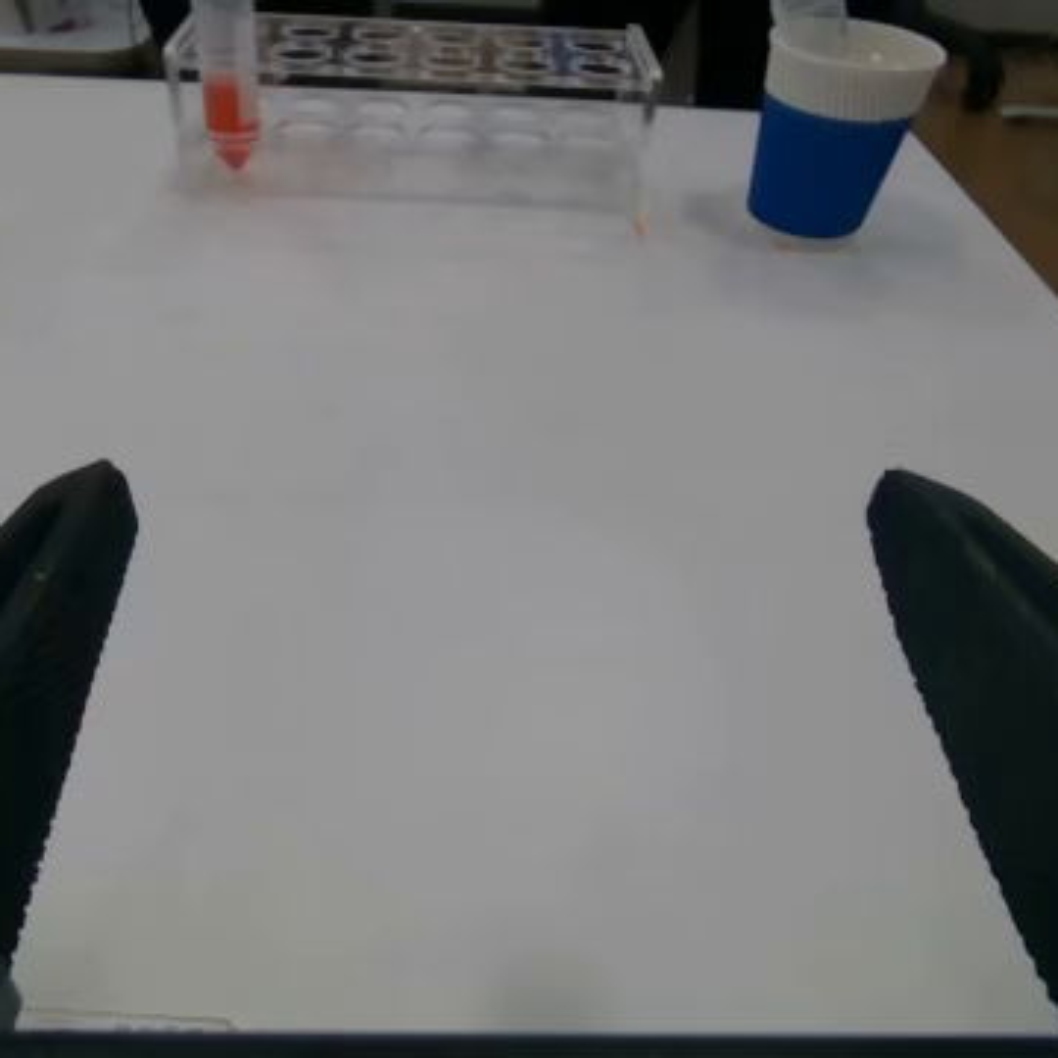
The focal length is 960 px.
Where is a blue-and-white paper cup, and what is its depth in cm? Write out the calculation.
Pixel: (844, 98)
Endpoints: (763, 119), (899, 138)
Apparent size = √((899 − 763)² + (138 − 119)²) = 137 px
Real size ≈ 6.3 cm
Distance from the camera = focal length × real size / apparent size = 960 × 6.3 / 137 = 44.1 cm
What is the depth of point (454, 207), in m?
0.51
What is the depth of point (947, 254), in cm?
48.7
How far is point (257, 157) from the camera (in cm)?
52.1
